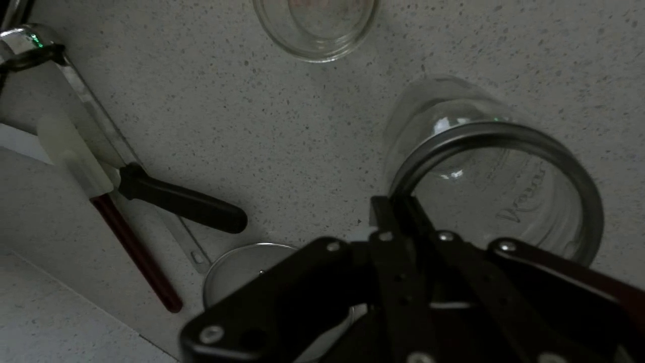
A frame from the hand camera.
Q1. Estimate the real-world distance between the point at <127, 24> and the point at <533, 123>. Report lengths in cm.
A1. 35.4cm.

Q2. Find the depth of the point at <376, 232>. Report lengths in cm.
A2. 13.0cm.

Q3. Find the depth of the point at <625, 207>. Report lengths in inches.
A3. 12.8in.

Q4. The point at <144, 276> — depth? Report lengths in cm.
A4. 41.3cm.

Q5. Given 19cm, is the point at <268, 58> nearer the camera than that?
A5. No.

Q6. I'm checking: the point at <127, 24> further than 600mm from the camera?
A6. No.

